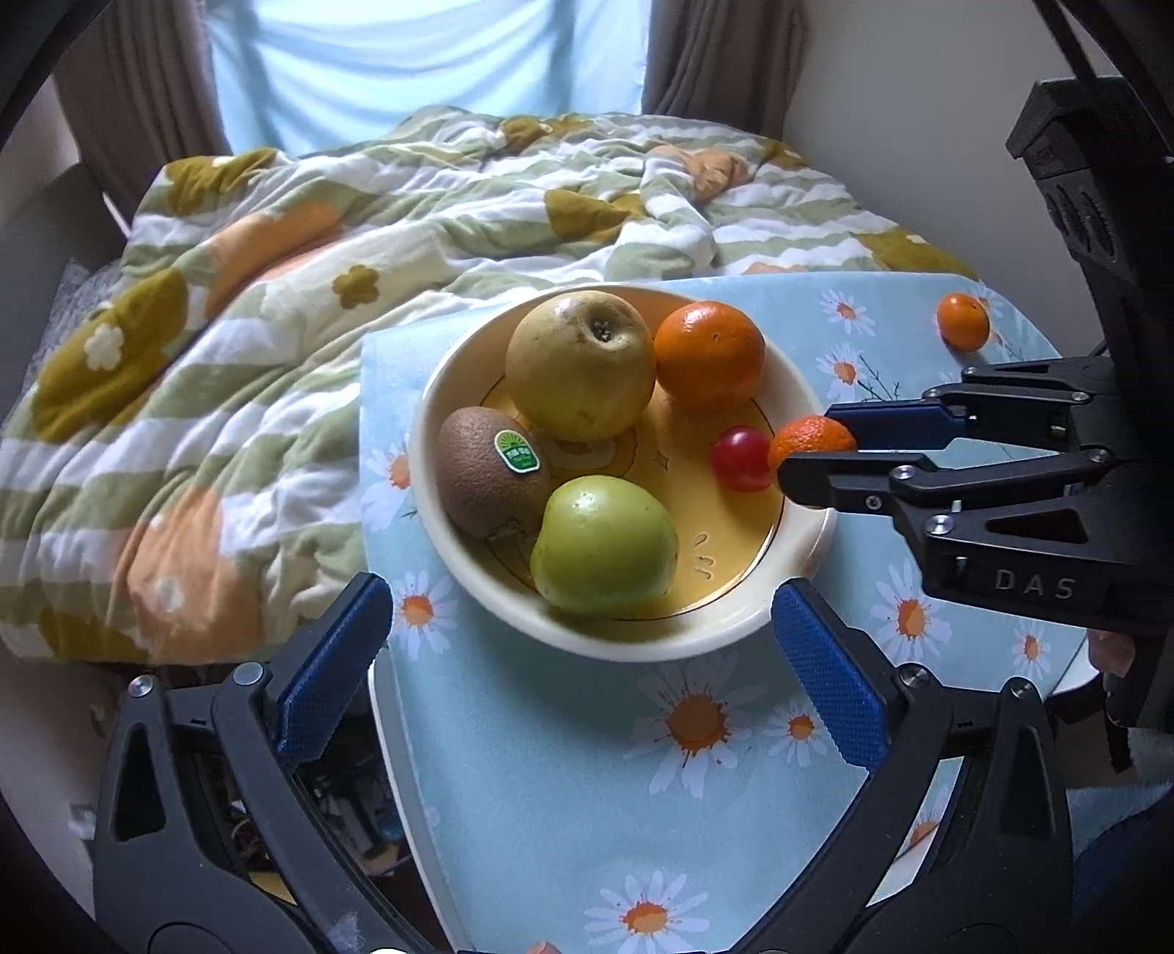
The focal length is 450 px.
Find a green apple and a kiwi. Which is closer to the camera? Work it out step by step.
Green apple: pixel (605, 551), depth ≈ 14.6 cm
Kiwi: pixel (495, 481), depth ≈ 16.9 cm
Comparison: 14.6 < 16.9
Closer: green apple
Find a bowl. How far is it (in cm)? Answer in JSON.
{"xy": [743, 544], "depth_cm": 19.9}
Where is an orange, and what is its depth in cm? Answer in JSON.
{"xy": [711, 352], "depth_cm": 20.1}
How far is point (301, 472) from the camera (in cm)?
38.8
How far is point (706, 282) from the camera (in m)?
0.313
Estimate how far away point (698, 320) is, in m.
0.207
